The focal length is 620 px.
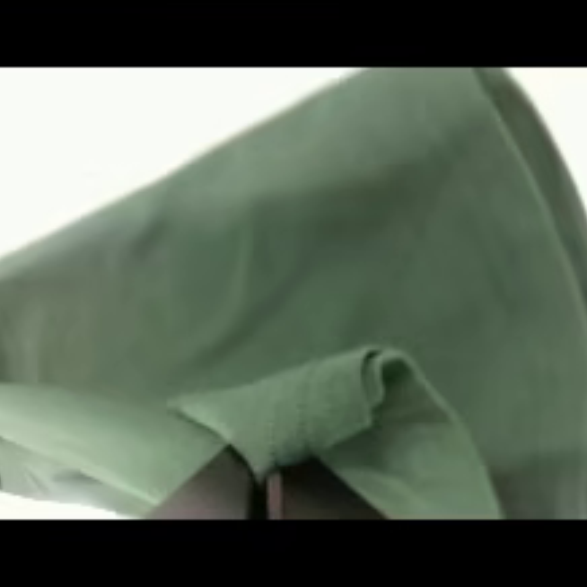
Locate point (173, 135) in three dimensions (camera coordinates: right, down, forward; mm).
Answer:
(-51, -68, 266)

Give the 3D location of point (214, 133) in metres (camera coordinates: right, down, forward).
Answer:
(-0.032, -0.064, 0.251)

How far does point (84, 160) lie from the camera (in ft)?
1.025

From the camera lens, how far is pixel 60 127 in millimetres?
319

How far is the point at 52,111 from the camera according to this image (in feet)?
1.052

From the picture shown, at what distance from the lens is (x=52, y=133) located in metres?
0.325

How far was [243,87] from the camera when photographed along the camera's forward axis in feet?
0.775

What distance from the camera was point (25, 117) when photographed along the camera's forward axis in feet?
1.108

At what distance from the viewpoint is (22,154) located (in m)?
0.348

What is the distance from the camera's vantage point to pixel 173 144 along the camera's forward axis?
267 millimetres

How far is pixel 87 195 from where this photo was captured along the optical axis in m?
0.318
